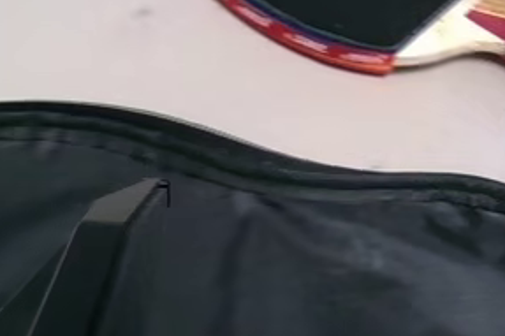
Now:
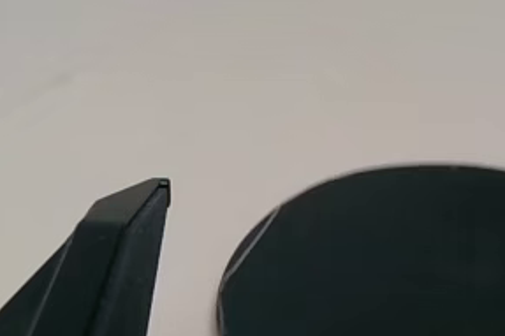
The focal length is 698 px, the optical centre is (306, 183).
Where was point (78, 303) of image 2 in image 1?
on the gripper
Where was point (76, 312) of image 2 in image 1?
on the gripper
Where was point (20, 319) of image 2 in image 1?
on the gripper
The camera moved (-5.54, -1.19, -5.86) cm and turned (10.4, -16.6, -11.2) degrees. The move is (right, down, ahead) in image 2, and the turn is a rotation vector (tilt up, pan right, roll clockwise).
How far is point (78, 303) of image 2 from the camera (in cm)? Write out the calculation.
Same point in image 1: it moves with the camera, so can't triangulate
Depth by eye ≈ 8.9 cm
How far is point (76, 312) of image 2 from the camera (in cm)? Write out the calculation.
Same point in image 1: it moves with the camera, so can't triangulate
Depth by eye ≈ 8.8 cm
